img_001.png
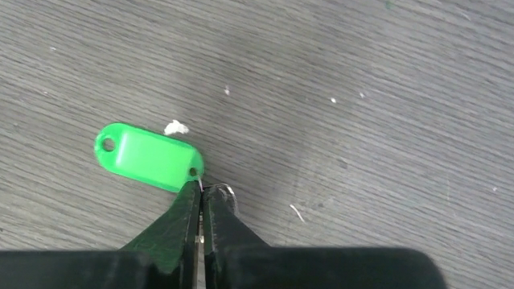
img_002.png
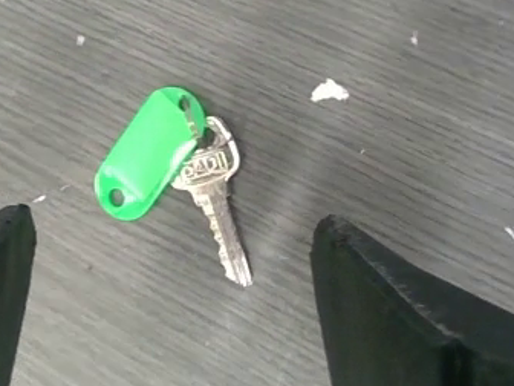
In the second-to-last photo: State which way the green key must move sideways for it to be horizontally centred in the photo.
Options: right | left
right
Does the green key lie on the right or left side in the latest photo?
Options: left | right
left
